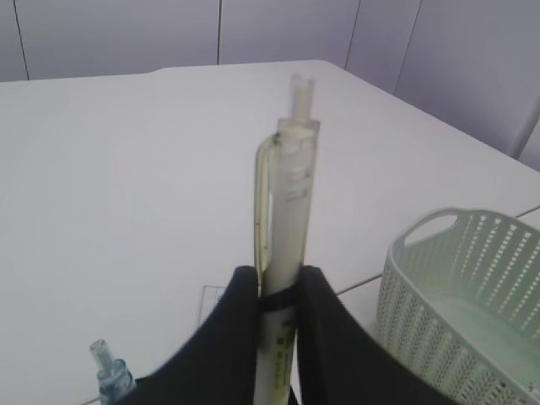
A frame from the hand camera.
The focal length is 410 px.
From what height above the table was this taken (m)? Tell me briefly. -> The camera is at 0.274 m.
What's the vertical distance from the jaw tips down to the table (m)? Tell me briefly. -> I'd estimate 0.182 m.
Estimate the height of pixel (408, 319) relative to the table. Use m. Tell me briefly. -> Its height is 0.071 m.
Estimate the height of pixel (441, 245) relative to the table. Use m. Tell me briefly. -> Its height is 0.064 m.
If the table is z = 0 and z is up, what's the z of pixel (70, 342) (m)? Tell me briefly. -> Its height is 0.000 m.
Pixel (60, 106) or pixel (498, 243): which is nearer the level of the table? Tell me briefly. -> It's pixel (60, 106).
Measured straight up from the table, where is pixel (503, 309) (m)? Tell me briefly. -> It's 0.017 m up.
